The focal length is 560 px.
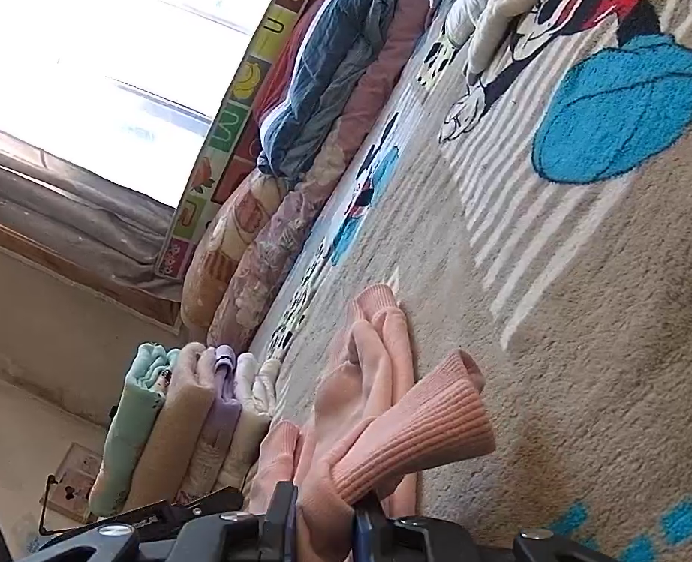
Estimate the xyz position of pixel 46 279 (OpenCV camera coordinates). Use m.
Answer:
(-1.279, -0.041, 2.162)

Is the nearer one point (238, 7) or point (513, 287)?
point (513, 287)

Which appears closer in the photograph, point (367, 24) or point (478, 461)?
point (478, 461)

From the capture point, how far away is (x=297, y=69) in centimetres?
135.7

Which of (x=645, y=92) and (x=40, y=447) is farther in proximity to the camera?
(x=40, y=447)

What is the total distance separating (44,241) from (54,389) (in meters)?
0.866

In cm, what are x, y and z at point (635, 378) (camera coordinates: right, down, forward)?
(7.5, 2.3, 13.0)

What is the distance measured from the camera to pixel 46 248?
1.966 metres

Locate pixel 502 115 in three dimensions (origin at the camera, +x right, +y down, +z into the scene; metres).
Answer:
(0.104, -0.113, 0.355)

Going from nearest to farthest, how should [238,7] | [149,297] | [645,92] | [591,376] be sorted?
[591,376], [645,92], [238,7], [149,297]

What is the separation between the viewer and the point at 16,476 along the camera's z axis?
2014mm

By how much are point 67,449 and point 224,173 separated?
1483 millimetres

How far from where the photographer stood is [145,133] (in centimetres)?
191.6

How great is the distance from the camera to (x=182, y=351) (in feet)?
2.342

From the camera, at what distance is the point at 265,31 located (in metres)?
1.642

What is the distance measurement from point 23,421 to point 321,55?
83.53 inches

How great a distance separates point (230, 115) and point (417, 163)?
1408mm

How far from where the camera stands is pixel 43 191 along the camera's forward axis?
182.5 cm

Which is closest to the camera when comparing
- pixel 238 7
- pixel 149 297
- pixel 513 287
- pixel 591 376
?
pixel 591 376

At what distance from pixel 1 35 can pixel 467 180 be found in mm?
2150

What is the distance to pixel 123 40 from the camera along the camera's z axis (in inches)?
69.63

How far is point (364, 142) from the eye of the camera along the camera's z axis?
4.069 feet

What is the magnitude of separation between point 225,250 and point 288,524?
5.042 ft
